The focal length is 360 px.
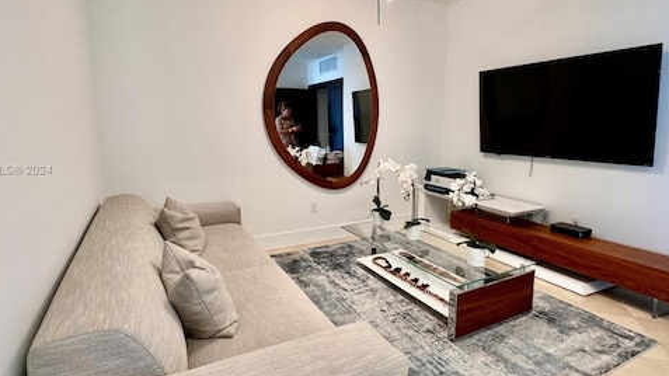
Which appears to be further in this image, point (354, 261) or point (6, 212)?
point (354, 261)

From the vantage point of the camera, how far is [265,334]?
4.94 feet

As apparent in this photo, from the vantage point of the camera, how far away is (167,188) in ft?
10.4

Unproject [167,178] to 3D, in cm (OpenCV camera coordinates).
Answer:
(-148, -9, 316)

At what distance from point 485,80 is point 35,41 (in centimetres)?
368

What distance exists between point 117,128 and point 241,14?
147 centimetres

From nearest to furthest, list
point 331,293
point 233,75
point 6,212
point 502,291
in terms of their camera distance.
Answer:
point 6,212 < point 502,291 < point 331,293 < point 233,75

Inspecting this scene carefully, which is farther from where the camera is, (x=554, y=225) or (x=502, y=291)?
(x=554, y=225)

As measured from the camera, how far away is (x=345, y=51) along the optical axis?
3765 millimetres

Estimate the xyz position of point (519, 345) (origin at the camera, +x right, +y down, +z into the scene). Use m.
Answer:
(1.05, 0.89, 2.16)

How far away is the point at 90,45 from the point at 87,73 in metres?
0.38

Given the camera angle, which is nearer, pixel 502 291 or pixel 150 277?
pixel 150 277

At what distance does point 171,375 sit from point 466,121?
3.90 meters

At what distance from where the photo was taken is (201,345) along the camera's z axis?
142 centimetres

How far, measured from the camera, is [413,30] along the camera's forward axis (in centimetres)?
406

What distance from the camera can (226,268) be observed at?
2.15 m

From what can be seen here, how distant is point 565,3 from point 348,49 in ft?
6.40

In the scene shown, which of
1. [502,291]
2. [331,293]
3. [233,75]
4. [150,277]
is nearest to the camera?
[150,277]

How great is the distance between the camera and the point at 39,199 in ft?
4.09

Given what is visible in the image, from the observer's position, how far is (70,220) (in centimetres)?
166

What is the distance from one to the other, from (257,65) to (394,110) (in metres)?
1.63

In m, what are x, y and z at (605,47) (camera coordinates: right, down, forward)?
(2.15, -1.13, 2.93)

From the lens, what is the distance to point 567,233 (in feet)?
10.0
